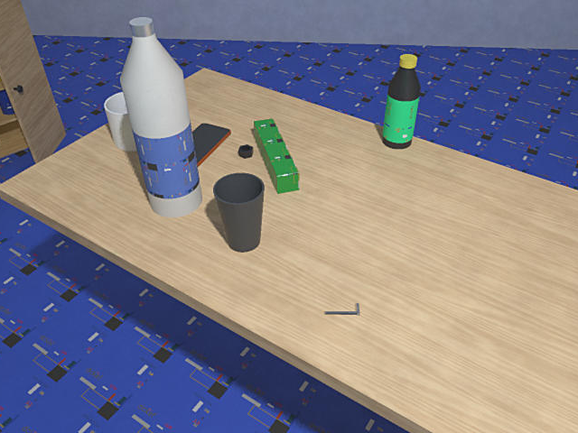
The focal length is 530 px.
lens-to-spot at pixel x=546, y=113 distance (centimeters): 255.5
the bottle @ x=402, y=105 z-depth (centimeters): 96.8
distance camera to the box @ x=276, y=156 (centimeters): 95.0
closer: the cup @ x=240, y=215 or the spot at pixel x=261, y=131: cup @ x=240, y=215
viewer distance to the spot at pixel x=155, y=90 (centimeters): 73.9
